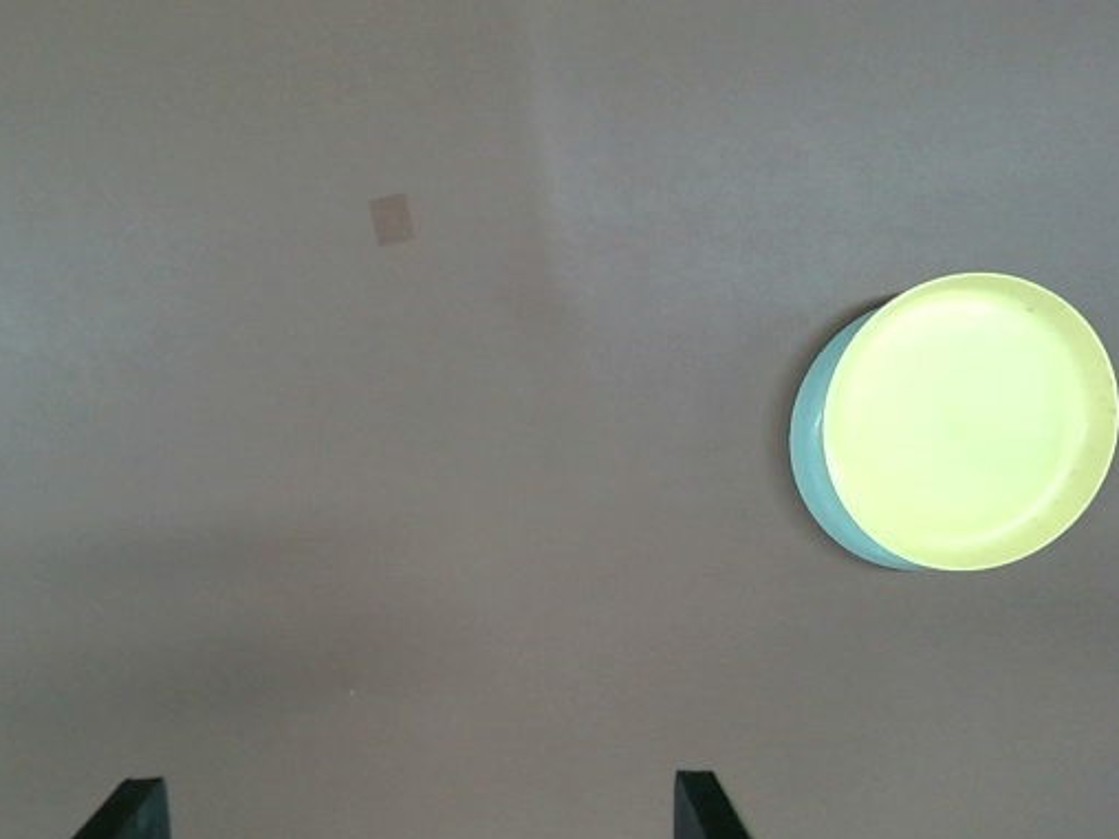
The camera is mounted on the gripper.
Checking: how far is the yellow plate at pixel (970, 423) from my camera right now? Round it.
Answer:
It's roughly 54 cm from the lens.
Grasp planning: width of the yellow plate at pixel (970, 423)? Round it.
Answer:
Just about 18 cm.
